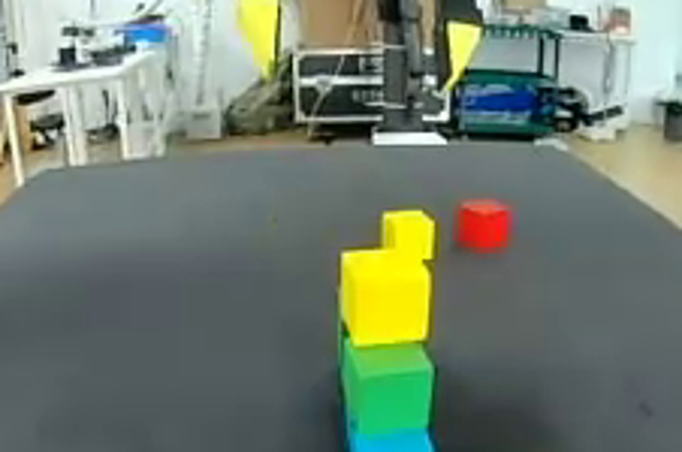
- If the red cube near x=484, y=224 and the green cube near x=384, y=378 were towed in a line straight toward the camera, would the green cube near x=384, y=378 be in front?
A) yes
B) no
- A
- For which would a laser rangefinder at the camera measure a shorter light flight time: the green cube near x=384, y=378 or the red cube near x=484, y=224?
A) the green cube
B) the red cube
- A
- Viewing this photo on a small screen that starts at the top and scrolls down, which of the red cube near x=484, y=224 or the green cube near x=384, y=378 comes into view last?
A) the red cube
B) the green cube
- B
